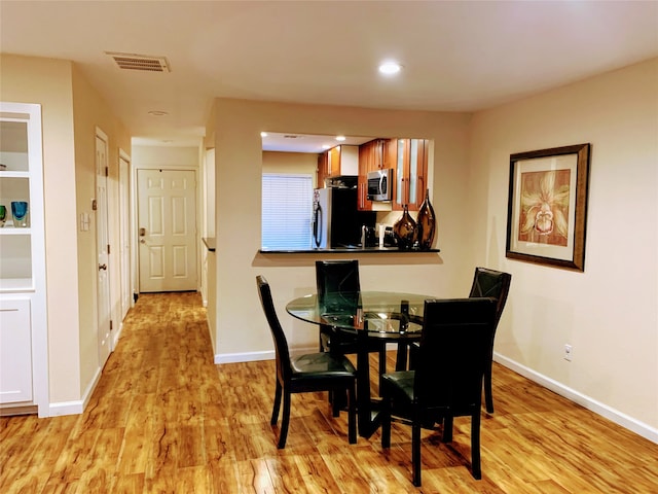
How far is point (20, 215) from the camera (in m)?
3.072
